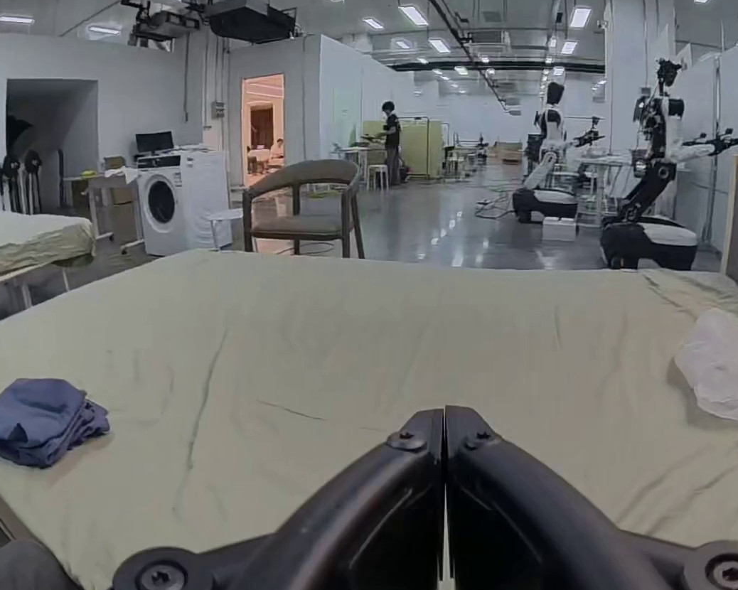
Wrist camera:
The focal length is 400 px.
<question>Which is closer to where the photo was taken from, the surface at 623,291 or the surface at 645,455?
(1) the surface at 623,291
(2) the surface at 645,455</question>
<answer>2</answer>
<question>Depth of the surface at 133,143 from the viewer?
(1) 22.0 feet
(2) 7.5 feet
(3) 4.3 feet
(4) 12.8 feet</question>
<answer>1</answer>
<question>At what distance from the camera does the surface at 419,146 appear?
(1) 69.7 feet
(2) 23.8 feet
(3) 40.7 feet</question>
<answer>2</answer>
